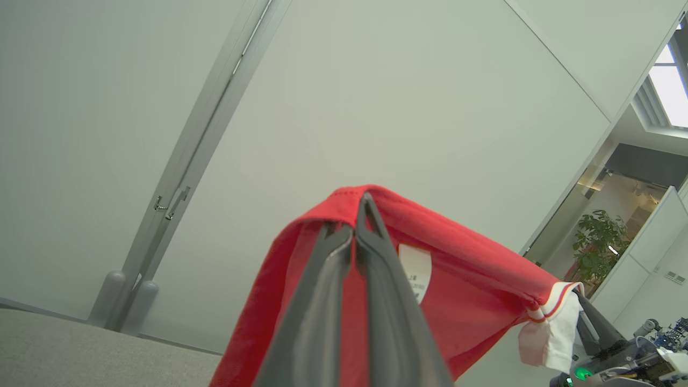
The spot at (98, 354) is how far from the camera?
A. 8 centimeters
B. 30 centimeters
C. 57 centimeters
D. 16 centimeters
B

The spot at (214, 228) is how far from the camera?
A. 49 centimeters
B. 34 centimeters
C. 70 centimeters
A

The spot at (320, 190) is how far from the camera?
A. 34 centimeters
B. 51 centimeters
B

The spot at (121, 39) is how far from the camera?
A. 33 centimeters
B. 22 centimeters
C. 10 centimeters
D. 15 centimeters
A

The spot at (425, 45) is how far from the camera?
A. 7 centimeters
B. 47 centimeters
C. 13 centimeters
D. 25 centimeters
B

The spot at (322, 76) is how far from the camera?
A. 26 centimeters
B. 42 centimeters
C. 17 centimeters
B

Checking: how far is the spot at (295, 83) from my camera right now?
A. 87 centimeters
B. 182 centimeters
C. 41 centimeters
C

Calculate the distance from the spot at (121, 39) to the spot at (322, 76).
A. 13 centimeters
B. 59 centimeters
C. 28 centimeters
C

